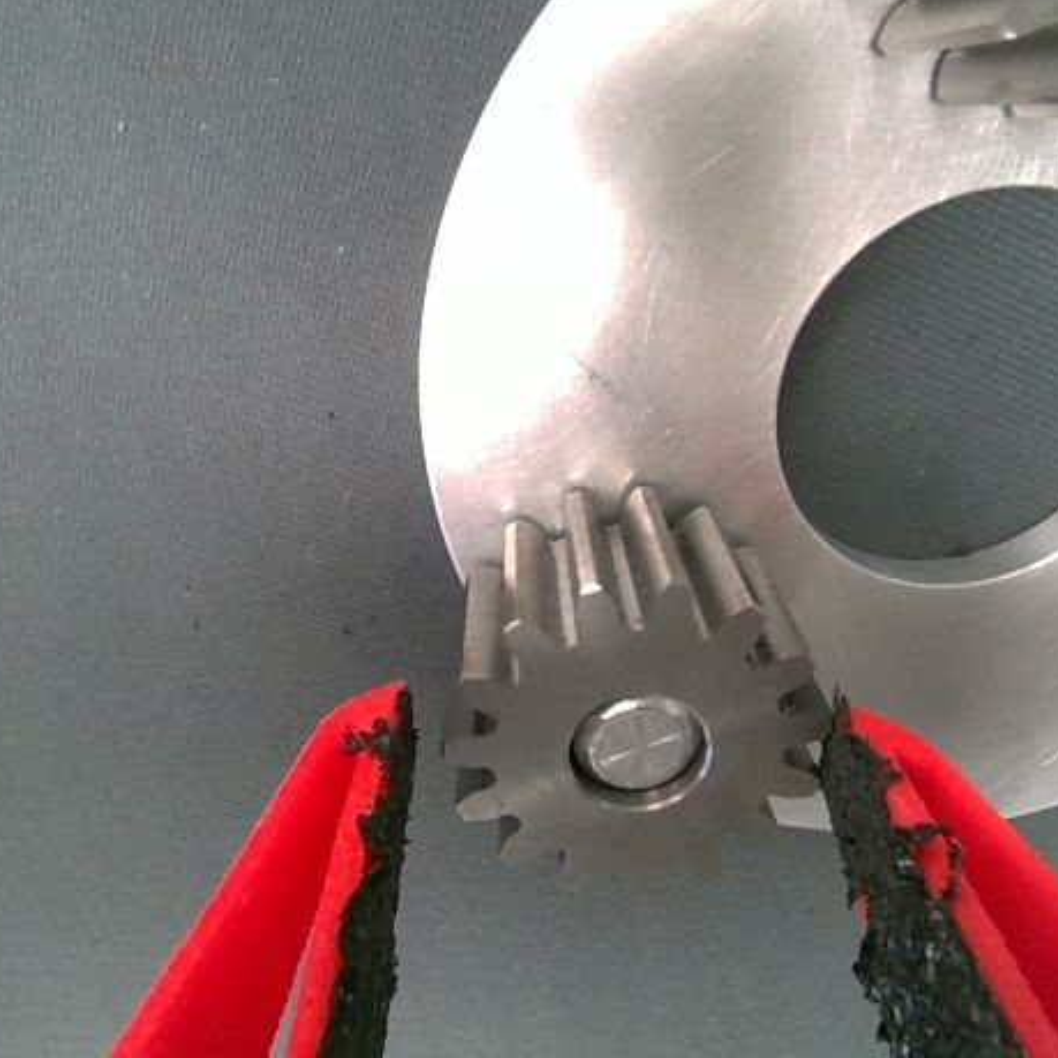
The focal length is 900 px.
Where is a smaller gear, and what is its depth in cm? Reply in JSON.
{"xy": [628, 692], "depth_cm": 9.1}
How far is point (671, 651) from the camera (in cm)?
9.0
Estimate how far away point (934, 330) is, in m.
0.11
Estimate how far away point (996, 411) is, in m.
0.12
